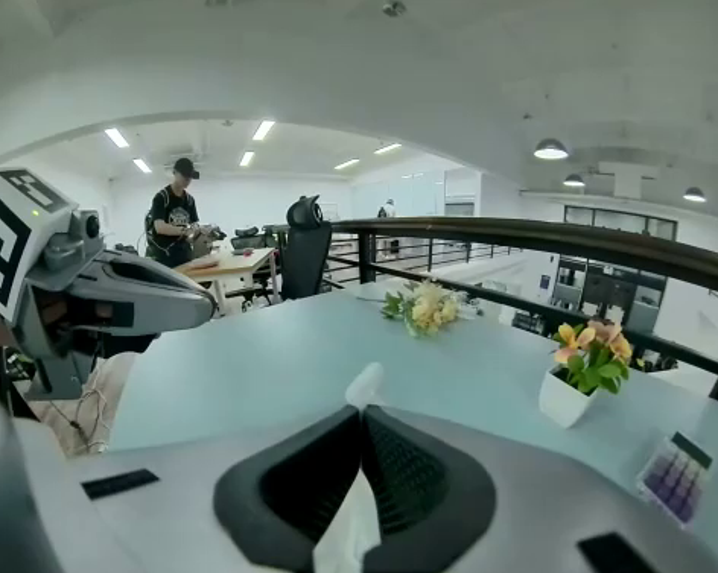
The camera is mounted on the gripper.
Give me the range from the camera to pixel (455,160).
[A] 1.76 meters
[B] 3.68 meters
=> B
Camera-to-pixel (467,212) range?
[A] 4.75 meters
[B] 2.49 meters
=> A
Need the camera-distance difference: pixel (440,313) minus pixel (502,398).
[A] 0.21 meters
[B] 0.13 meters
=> A
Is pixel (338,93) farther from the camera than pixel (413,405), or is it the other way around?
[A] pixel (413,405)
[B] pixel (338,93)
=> B
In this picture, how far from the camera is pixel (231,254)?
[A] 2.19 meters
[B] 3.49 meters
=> A
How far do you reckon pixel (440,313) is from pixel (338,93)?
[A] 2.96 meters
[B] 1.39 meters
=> A
